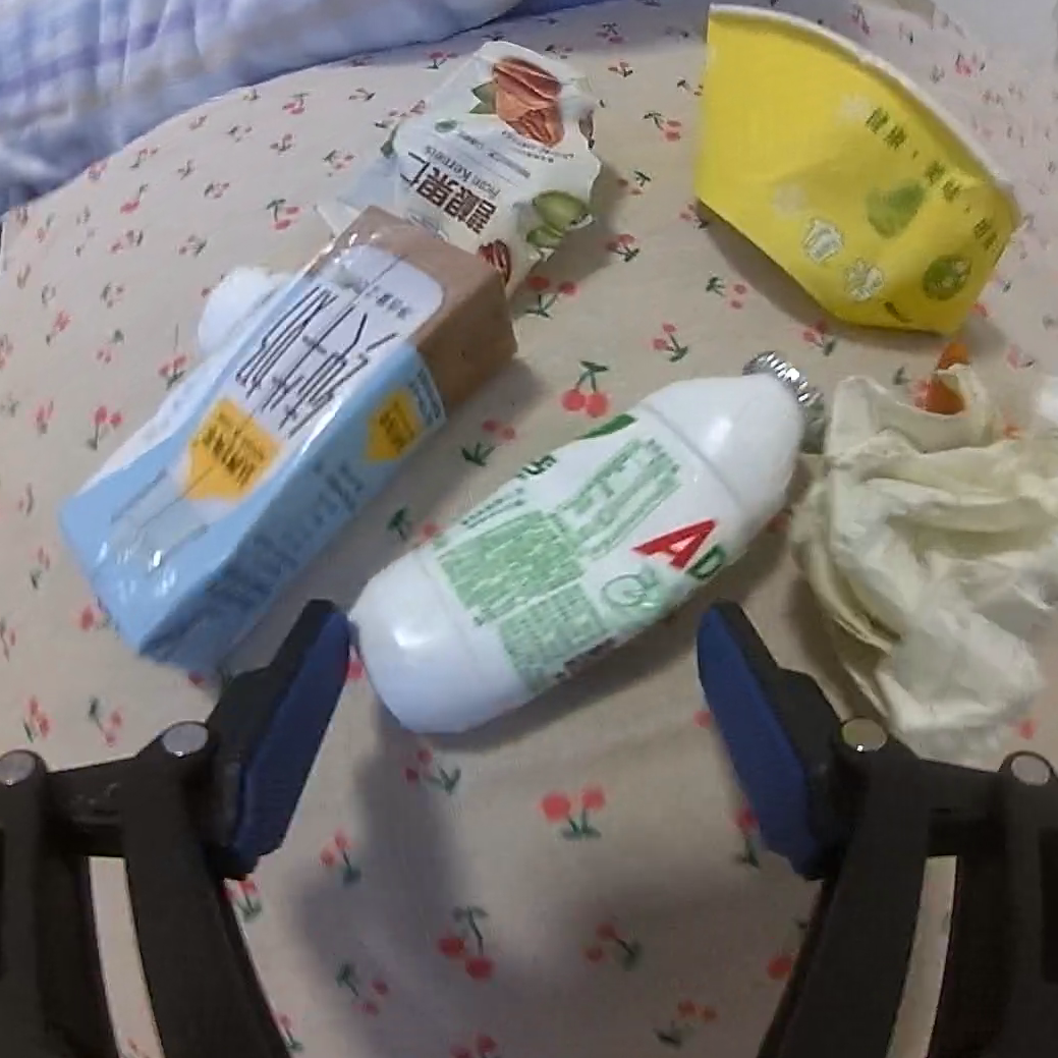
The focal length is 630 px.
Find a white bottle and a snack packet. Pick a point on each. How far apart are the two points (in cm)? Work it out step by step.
White bottle: pixel (595, 543), depth ≈ 12.5 cm
Snack packet: pixel (498, 166), depth ≈ 17.6 cm
Offset across the image ≈ 10.7 cm
Depth offset = 17.6 − 12.5 = 5.1 cm
Total distance = √(offset across the image² + depth offset²) = √(10.7² + 5.1²) = 11.9 cm
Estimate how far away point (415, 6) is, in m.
0.235
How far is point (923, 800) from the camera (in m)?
0.058
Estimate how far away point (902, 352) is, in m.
0.168
